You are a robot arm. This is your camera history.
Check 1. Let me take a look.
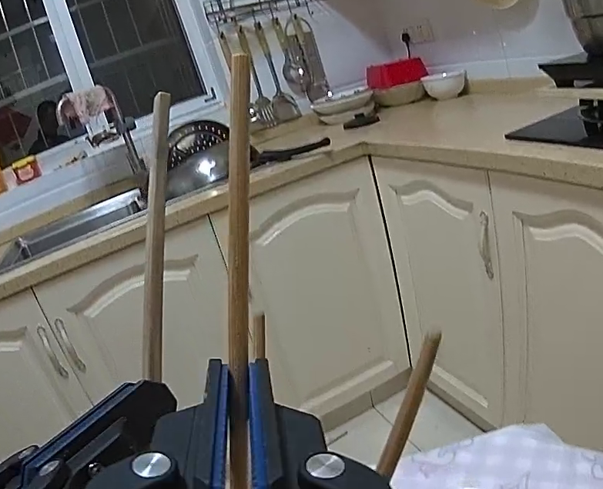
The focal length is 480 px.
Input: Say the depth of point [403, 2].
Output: 1582mm.
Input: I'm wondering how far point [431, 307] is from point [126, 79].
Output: 1227mm.
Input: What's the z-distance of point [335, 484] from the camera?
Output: 74mm.
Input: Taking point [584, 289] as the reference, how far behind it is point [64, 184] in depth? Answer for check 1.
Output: 728mm.
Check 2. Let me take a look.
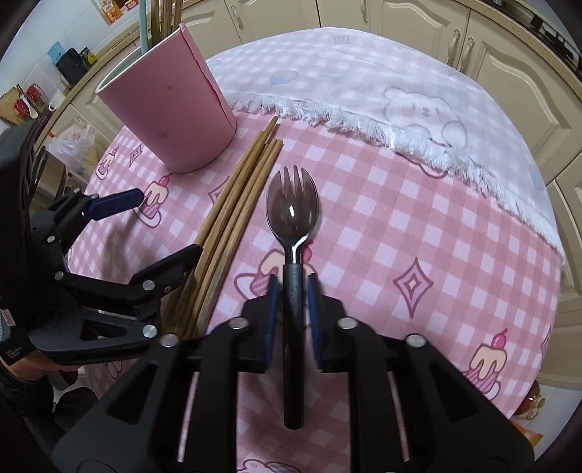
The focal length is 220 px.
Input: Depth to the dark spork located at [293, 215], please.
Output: 134mm.
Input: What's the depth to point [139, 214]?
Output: 177mm.
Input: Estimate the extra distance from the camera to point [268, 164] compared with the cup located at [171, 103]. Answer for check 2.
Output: 43mm.
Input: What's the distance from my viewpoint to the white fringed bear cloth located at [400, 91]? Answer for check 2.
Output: 165mm.
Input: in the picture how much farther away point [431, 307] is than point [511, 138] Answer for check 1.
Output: 381mm.
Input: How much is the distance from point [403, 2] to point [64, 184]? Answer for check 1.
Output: 1374mm.
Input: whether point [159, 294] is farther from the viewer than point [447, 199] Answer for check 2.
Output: No.
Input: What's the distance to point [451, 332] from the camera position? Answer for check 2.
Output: 99mm.
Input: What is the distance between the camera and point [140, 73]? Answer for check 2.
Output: 87mm.
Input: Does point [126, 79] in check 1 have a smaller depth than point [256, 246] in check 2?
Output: No.
